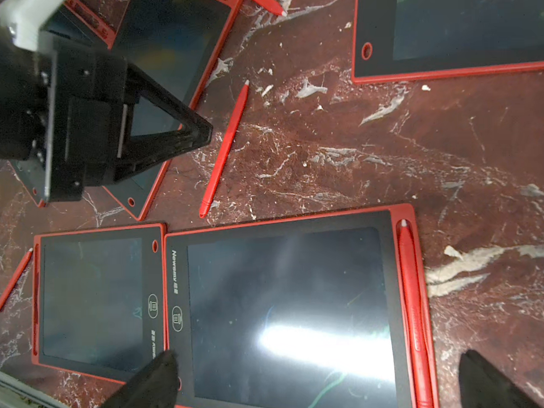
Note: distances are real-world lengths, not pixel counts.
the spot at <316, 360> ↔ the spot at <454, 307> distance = 10 cm
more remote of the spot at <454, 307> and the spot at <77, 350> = the spot at <77, 350>
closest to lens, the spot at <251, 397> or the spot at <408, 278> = the spot at <408, 278>
